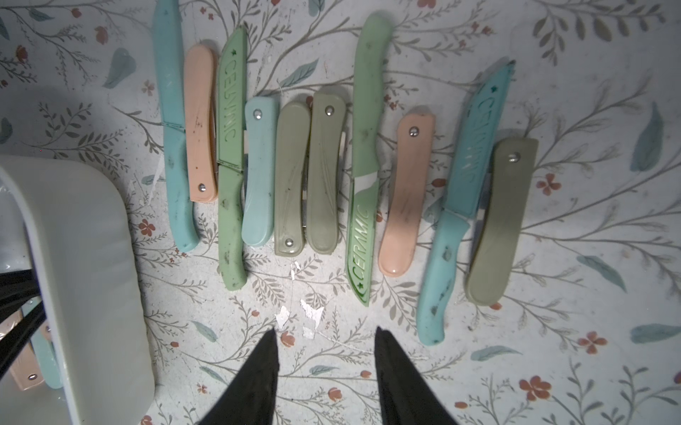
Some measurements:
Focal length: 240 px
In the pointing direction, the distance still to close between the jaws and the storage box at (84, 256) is 0.065 meters.
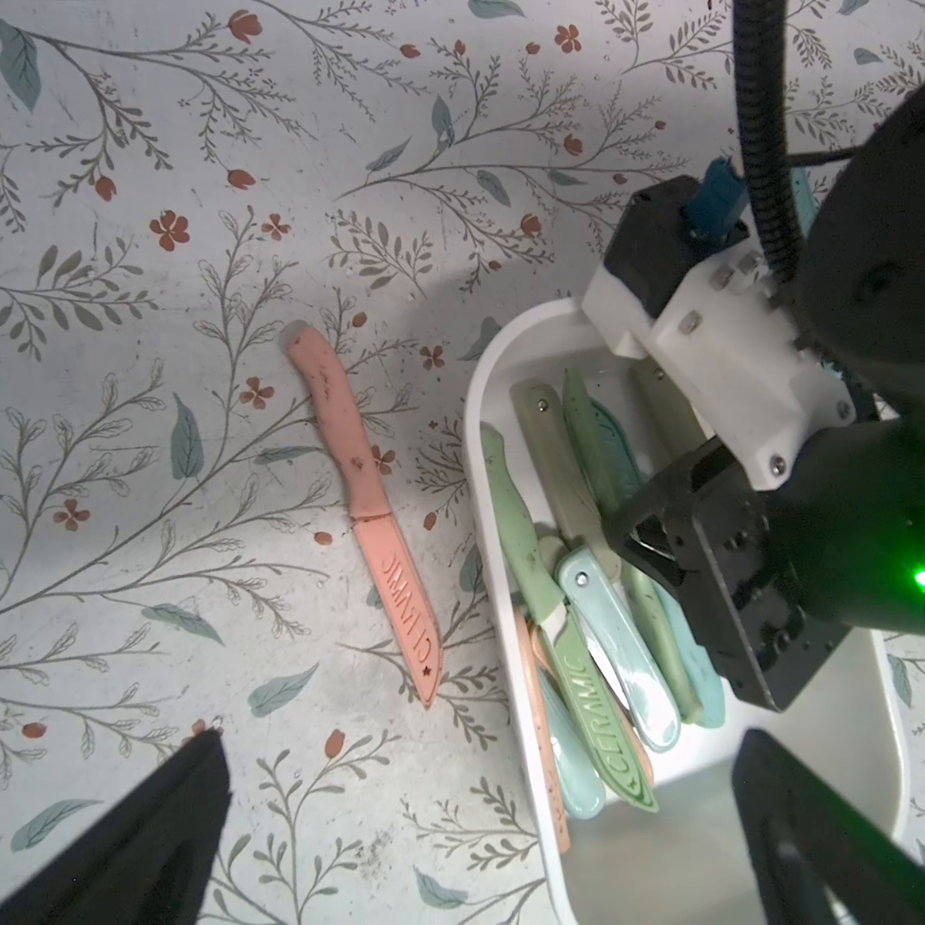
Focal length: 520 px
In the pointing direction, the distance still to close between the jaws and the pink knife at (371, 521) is 0.136 meters.
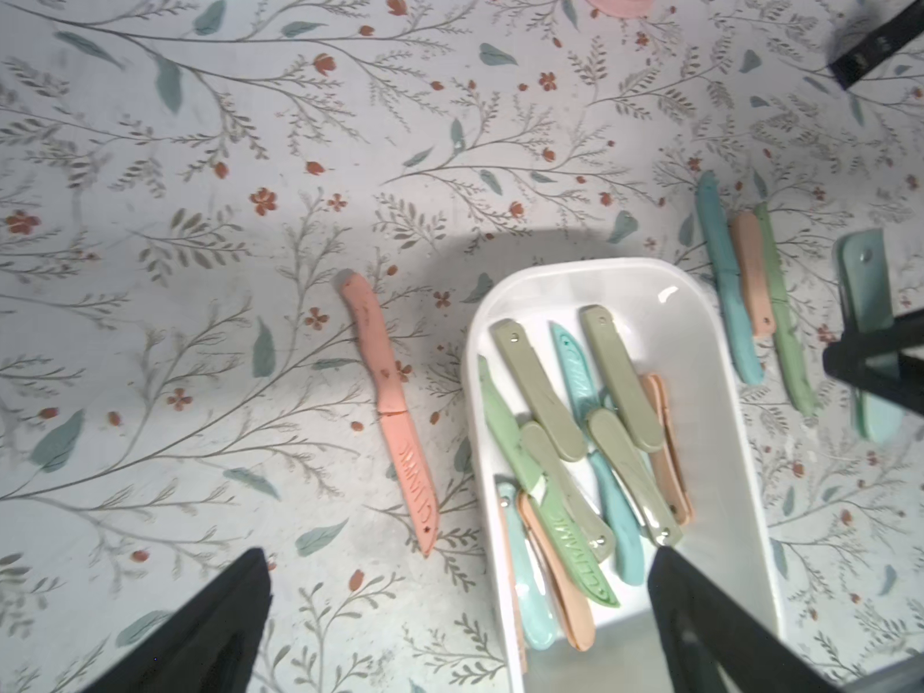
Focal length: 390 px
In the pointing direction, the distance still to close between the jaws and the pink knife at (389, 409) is 0.136 meters.
